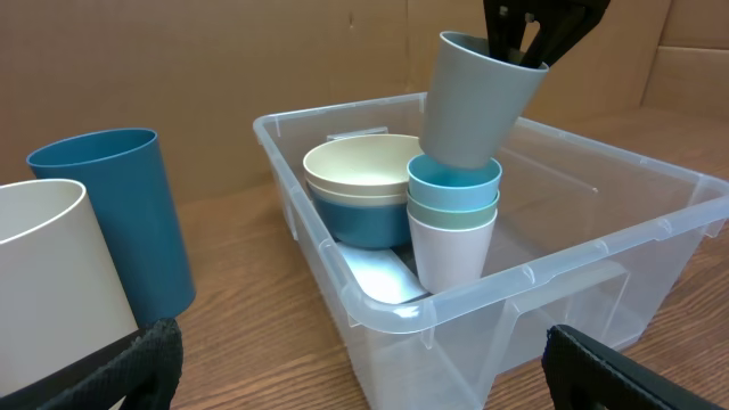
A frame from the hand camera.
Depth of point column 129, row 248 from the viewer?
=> 0.307 m
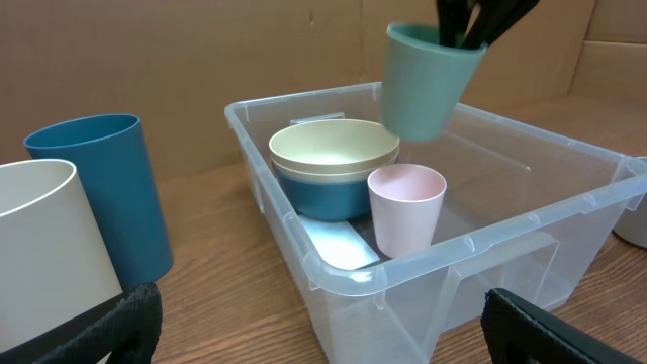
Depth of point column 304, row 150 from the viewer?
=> 0.461 m
